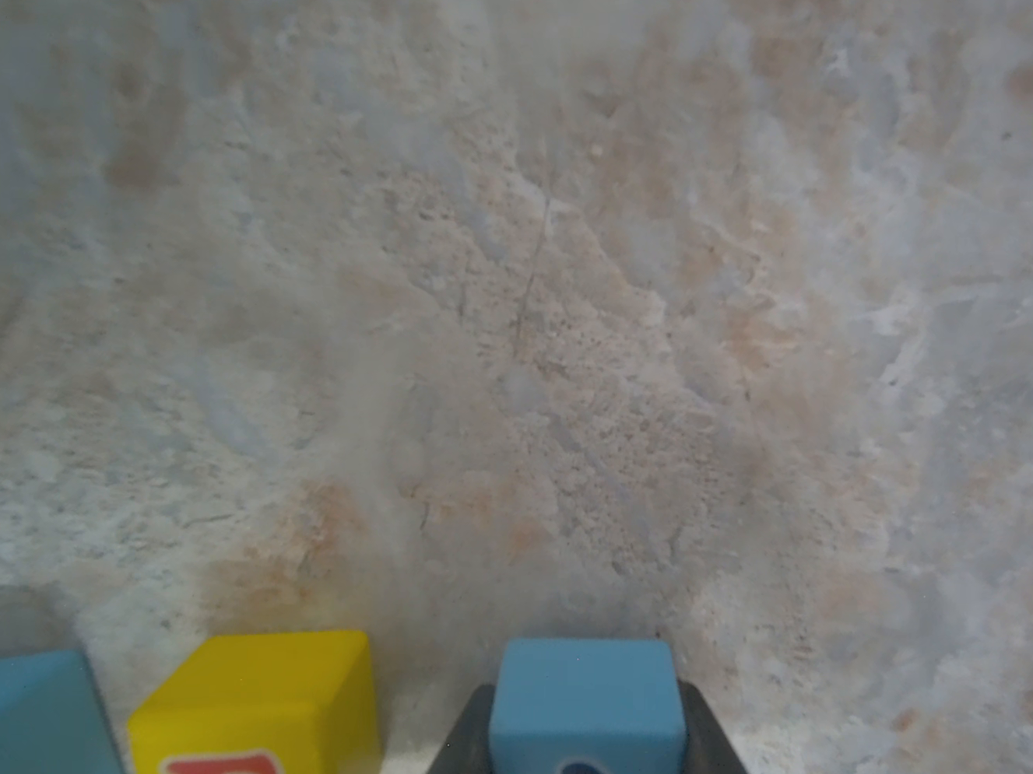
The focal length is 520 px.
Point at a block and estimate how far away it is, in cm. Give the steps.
Position in the image: (581, 730)
Edge pixels: (488, 742), (686, 742)
Apparent size = 686 − 488 = 198 px
True size ≈ 2.8 cm
Depth = focal length × true size / apparent size = 520 × 2.8 / 198 = 7.4 cm
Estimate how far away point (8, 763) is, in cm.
7.8
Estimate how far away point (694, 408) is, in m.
0.087
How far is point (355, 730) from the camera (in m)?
0.087
